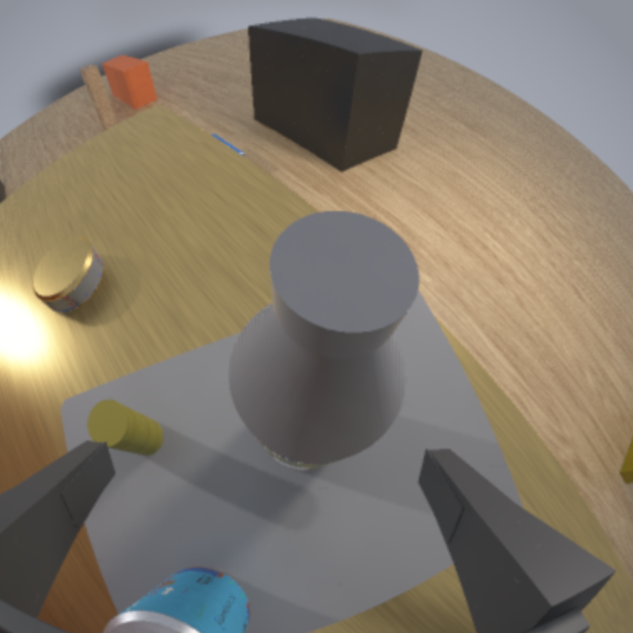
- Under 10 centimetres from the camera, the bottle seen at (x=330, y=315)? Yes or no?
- Yes
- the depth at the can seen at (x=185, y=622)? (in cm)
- 9.8 centimetres
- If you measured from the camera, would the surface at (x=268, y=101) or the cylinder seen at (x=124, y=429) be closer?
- The cylinder seen at (x=124, y=429)
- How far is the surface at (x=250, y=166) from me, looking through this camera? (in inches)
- 15.8 inches
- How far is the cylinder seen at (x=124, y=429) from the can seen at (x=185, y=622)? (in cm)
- 12.5 centimetres
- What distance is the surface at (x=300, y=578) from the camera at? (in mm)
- 193 millimetres
